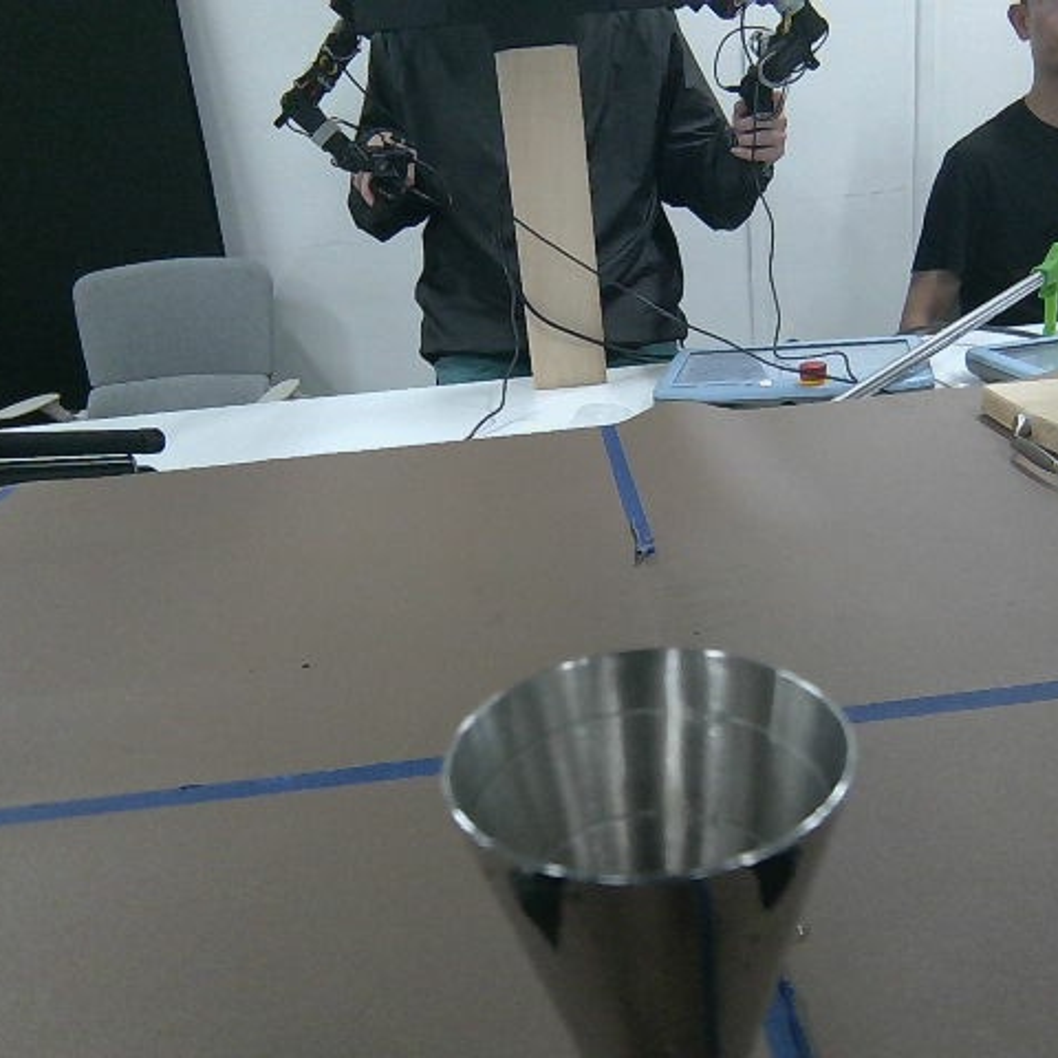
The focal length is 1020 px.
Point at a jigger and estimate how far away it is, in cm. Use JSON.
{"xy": [646, 799], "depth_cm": 14.1}
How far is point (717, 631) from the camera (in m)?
0.41
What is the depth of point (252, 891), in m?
0.28
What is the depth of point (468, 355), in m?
1.59
